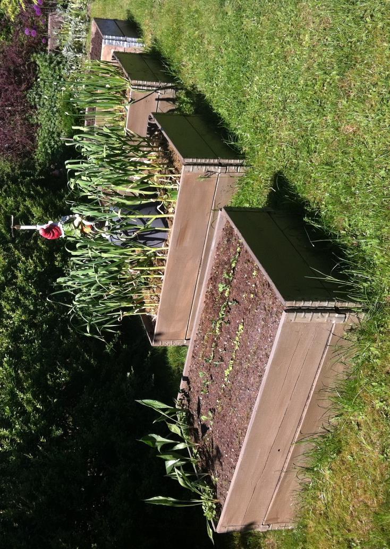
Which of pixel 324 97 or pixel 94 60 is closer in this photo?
pixel 324 97

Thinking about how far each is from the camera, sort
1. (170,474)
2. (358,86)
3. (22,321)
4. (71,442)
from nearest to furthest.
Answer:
(358,86) → (170,474) → (71,442) → (22,321)

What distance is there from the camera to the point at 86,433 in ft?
13.2

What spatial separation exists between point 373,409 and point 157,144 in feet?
8.07

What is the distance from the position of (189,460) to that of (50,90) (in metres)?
7.05

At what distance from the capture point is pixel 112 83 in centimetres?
392

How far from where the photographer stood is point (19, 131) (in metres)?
8.12

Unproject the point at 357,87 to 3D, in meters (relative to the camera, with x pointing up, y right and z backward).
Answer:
(0.91, 0.79, -2.19)

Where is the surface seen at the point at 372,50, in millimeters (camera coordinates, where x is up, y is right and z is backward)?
(1052, 835, -2105)

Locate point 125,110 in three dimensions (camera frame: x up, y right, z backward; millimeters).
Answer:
(1463, -619, -4000)

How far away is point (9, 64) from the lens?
26.7 feet

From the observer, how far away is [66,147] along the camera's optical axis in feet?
24.2

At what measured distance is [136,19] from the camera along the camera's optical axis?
5.03m

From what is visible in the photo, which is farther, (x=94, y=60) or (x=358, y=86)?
(x=94, y=60)

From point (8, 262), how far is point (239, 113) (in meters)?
3.86

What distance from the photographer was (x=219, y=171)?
296 centimetres

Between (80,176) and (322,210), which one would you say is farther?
(80,176)

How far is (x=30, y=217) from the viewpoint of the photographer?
19.7 feet

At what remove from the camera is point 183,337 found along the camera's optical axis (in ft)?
12.0

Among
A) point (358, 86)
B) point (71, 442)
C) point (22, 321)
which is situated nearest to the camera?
point (358, 86)

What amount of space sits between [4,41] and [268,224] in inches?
338

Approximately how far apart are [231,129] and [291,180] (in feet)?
2.70

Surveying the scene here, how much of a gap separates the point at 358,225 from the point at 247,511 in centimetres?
158
